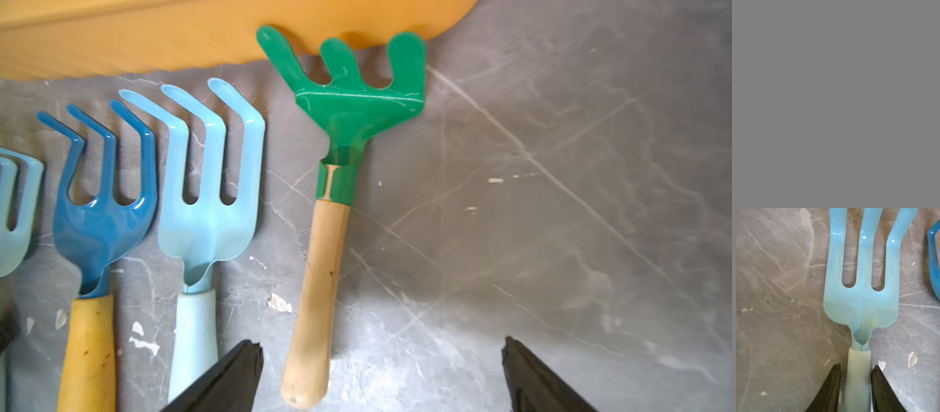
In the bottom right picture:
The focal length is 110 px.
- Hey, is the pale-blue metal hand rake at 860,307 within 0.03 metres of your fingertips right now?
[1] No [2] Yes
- 1
